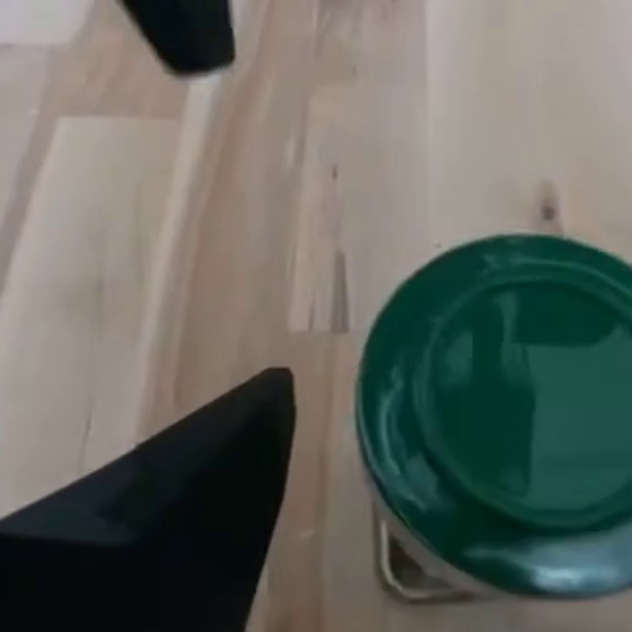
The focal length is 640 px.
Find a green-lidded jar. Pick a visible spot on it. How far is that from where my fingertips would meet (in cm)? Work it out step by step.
Where the fingertips would meet: at (474, 401), depth ≈ 10.9 cm
Green-lidded jar: at (542, 416), depth ≈ 7.3 cm
Ahead = object depth - fingertip depth = 7.3 - 10.9 = -3.6 cm
Right of the fingertips ≈ 0.4 cm
Down from the fingertips ≈ -0.4 cm
Straight-line distance = √(ahead² + right² + down²) = √((-3.6)² + 0.4² + (-0.4)²) = 3.6 cm
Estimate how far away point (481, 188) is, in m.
0.22
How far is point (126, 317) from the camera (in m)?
0.19
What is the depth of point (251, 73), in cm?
24.1
